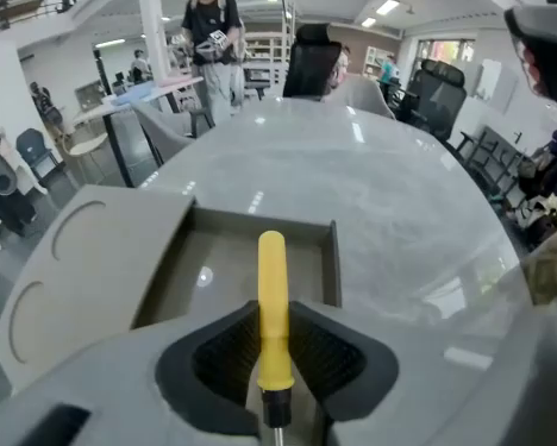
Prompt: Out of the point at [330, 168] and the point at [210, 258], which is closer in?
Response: The point at [210, 258].

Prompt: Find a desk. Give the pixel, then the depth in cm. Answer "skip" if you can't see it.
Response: [379, 194], 25.8 centimetres

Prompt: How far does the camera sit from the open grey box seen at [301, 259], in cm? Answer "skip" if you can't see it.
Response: 17.3 centimetres.

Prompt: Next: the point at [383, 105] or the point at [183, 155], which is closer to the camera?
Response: The point at [183, 155].

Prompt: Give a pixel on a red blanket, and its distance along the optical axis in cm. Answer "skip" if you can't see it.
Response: skip

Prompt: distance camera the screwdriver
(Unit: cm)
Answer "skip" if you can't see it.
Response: 10.3 centimetres.

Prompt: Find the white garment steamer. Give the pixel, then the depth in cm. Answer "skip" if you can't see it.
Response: skip

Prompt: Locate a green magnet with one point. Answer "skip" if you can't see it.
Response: skip

